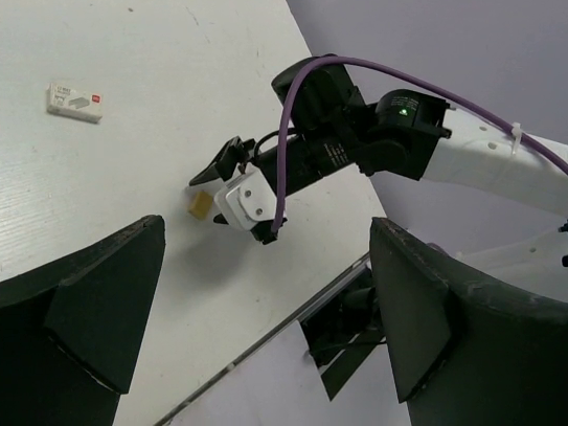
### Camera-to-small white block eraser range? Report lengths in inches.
17.6 in

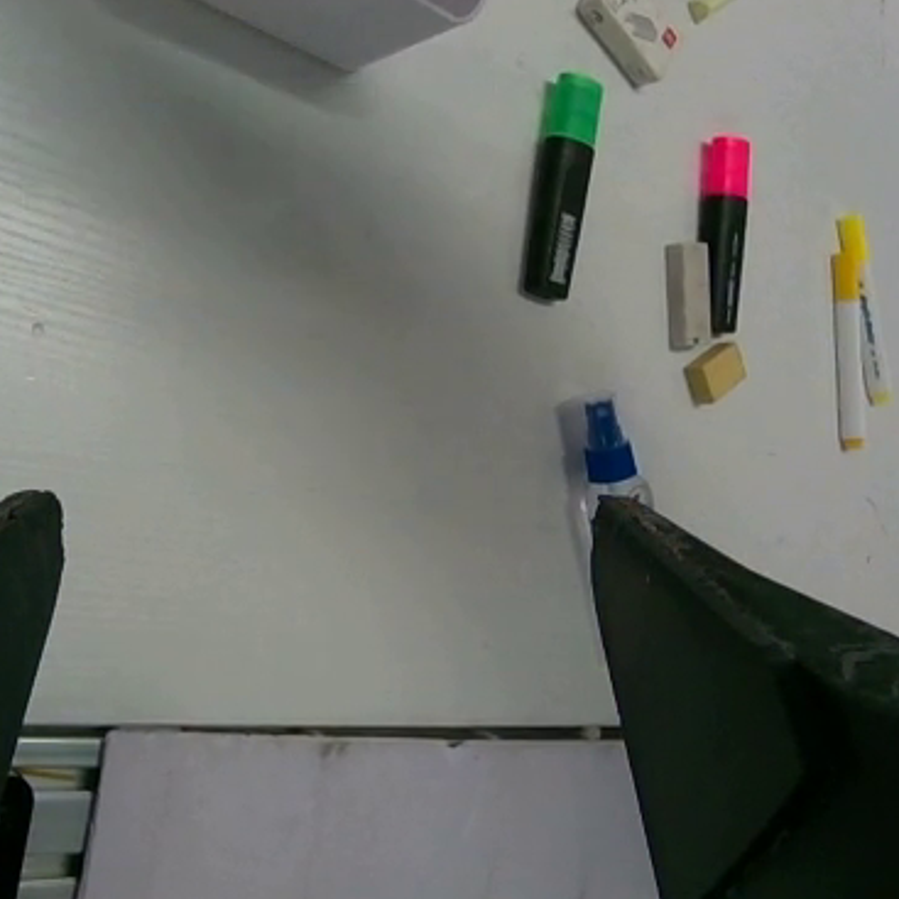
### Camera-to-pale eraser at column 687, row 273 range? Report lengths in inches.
19.7 in

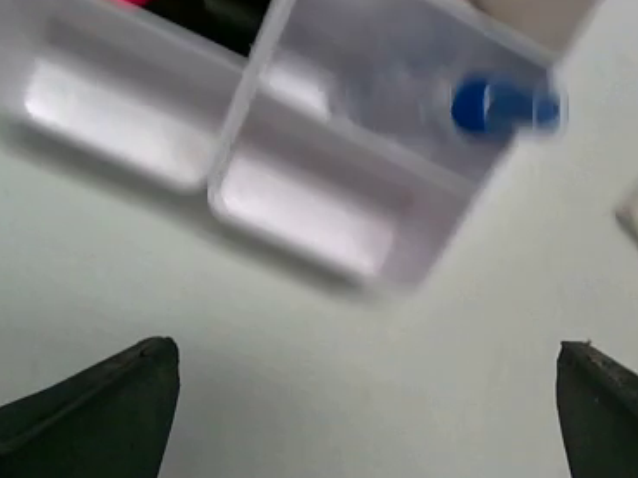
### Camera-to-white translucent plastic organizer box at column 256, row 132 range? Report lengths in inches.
12.9 in

